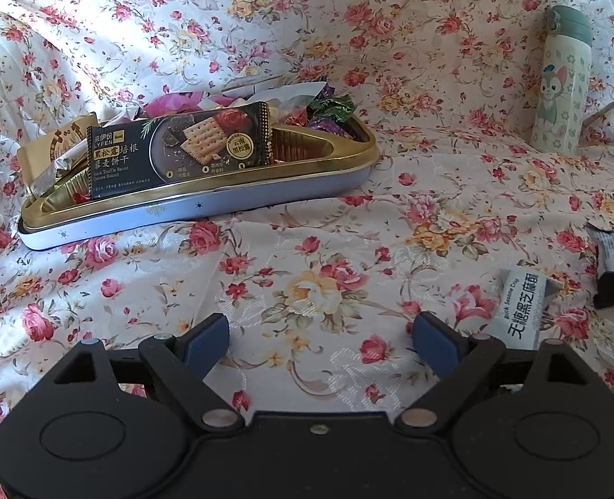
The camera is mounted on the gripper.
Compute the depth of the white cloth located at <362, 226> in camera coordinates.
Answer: 21.0 centimetres
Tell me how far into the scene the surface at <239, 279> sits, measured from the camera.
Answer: 18.4 centimetres
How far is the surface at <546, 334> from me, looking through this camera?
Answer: 14.0 centimetres
